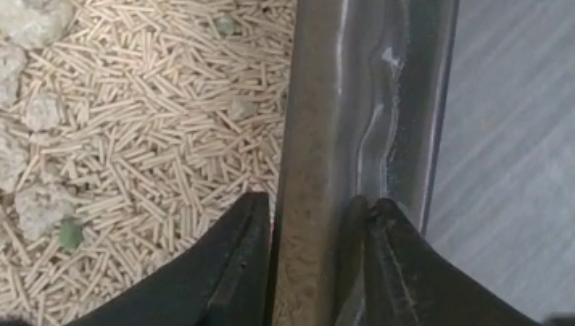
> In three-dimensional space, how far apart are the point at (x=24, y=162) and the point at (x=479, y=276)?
Around 0.143 m.
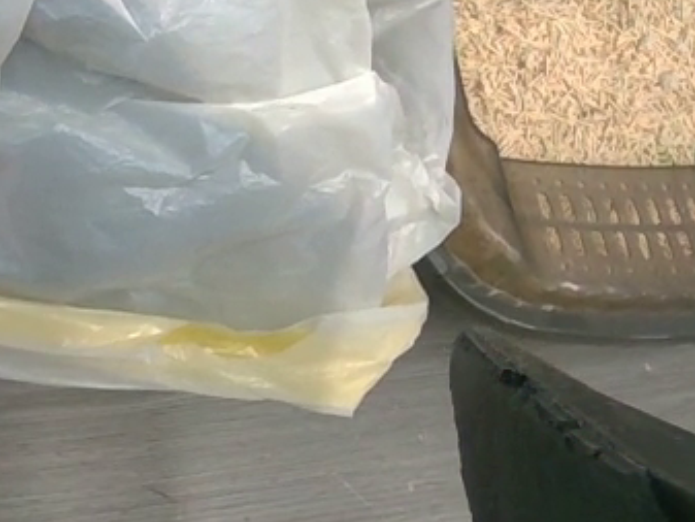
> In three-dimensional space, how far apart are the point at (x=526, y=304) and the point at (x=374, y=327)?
Around 0.163 m.
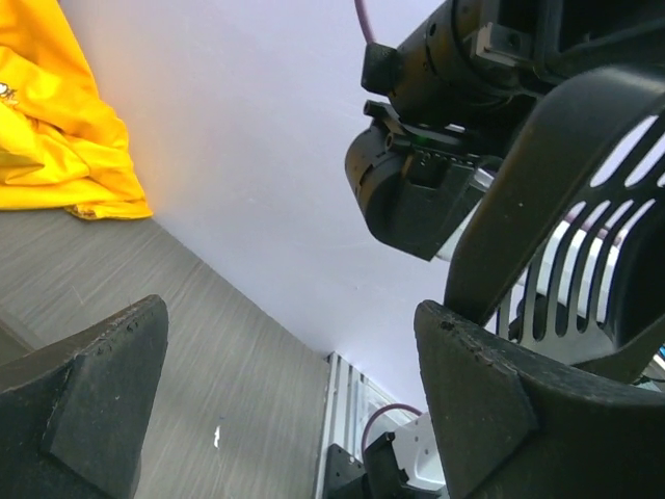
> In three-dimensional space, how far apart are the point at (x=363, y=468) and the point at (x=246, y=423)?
Around 0.196 m.
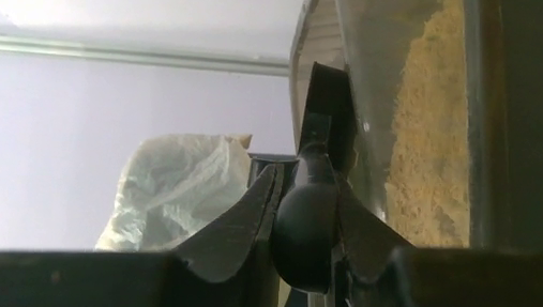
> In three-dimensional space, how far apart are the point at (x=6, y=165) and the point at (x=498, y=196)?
Around 0.976 m.
